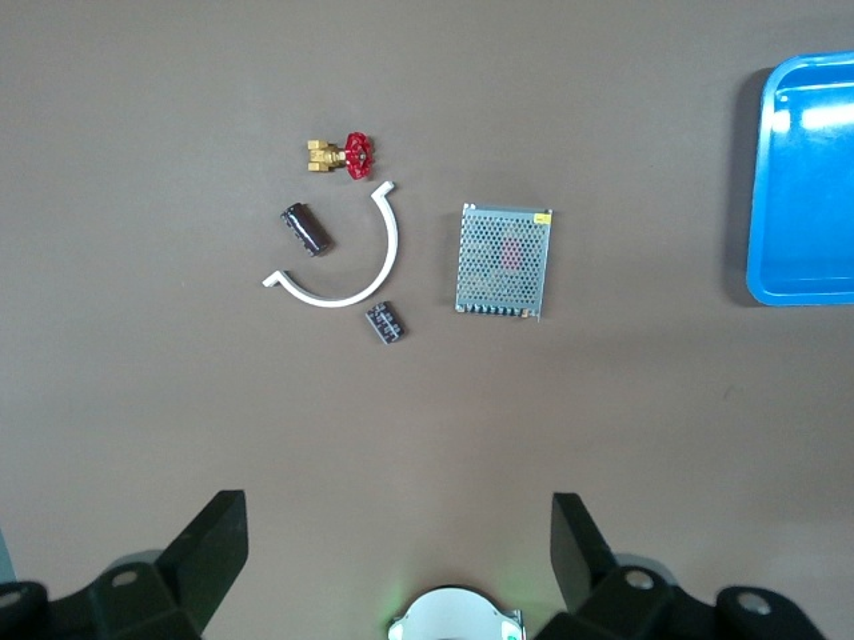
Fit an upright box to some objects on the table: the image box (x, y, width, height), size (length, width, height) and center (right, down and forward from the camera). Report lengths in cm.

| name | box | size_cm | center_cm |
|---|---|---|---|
| black cylindrical capacitor | [280, 203, 52, 53] | [6.5, 2.9, 2.4] | [-14.2, -10.9, 62.6] |

